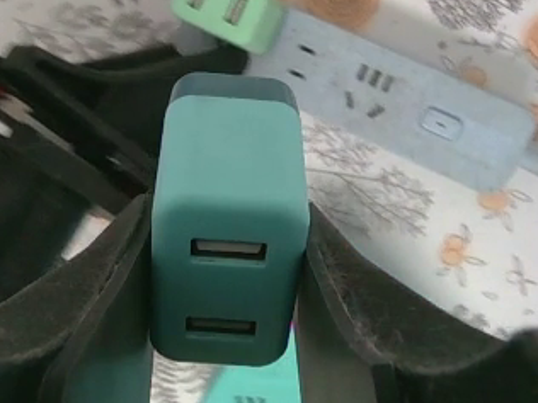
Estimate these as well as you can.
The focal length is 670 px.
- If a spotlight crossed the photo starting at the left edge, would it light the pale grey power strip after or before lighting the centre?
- After
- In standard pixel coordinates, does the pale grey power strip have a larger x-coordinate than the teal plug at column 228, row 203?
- Yes
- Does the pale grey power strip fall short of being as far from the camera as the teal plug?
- No
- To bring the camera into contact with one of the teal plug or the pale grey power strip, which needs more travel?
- The pale grey power strip
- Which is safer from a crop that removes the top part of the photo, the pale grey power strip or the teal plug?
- The teal plug
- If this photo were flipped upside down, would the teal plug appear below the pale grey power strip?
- No
